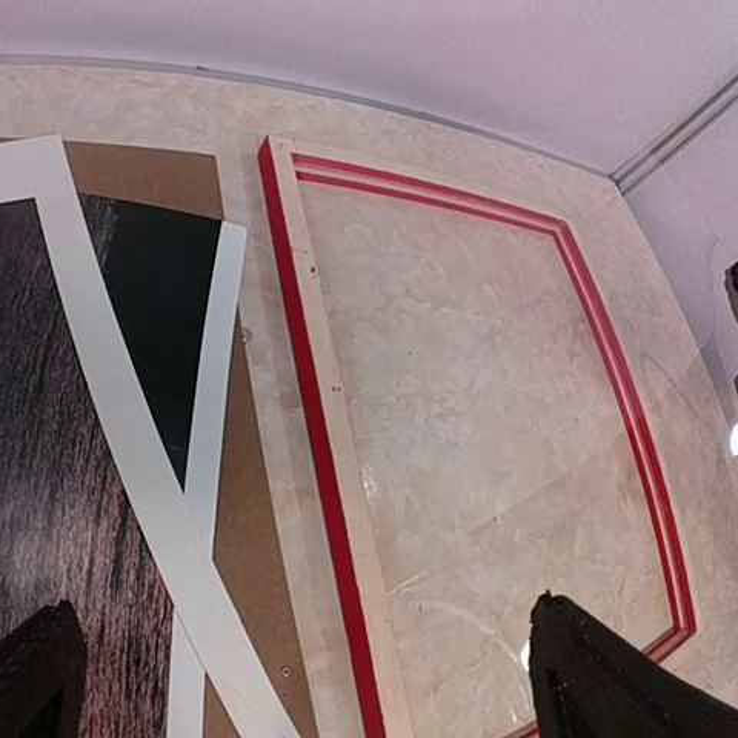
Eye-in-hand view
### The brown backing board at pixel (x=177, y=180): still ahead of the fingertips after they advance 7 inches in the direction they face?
yes

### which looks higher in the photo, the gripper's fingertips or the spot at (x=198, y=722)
the gripper's fingertips

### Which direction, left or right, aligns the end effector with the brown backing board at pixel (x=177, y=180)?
left

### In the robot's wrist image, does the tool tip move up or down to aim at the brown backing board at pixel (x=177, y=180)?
up

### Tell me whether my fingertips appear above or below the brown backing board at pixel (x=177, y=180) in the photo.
below

